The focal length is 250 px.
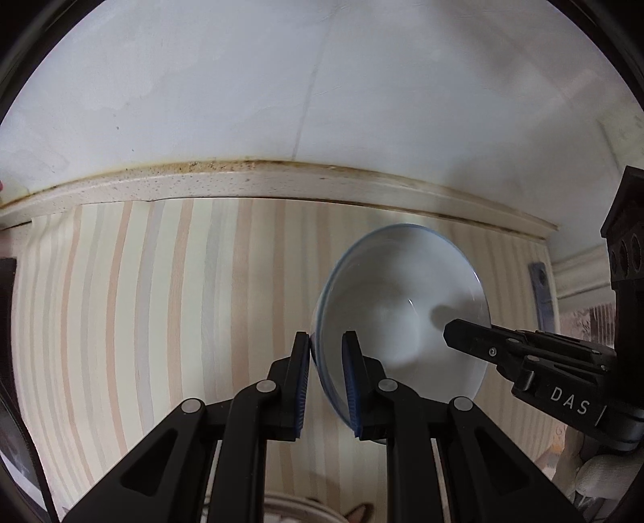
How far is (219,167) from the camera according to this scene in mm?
204

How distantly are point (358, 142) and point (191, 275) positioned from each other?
194mm

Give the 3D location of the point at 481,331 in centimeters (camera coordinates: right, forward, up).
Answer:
(10.0, 13.0, -3.7)

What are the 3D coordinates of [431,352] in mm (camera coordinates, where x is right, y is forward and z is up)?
(79, 161, -58)

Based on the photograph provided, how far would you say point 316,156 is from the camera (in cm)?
22.1

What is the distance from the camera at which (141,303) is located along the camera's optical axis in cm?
17.6

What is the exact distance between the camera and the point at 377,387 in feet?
0.242

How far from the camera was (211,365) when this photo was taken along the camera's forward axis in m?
0.181

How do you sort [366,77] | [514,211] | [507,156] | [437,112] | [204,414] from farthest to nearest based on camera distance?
[514,211], [507,156], [437,112], [366,77], [204,414]

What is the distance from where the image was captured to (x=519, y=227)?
1.100ft

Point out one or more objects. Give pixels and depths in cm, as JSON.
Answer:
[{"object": "striped worktop", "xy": [141, 302], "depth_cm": 17.6}]

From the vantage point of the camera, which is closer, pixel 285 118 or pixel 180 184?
pixel 285 118

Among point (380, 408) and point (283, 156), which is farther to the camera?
point (283, 156)

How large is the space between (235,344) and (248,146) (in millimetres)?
176

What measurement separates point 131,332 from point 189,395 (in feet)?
0.252

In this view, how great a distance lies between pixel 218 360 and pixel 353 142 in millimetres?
226

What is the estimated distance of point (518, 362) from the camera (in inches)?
3.99

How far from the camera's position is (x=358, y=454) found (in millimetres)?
186
